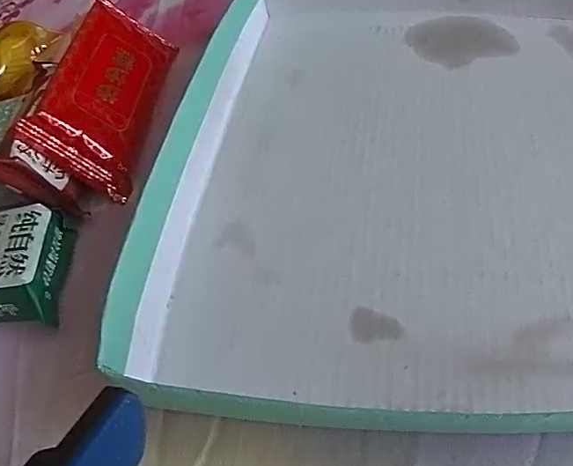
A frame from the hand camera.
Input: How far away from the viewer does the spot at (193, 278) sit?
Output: Around 199 mm.
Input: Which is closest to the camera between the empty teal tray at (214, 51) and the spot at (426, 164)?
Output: The spot at (426, 164).
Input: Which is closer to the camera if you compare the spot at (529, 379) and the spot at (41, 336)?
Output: The spot at (529, 379).
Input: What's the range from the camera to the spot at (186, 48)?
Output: Around 297 mm.
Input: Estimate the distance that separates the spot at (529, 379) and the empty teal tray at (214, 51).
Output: Around 192 mm.
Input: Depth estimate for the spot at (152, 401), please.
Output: Around 157 mm.
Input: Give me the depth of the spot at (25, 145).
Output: Around 214 mm.
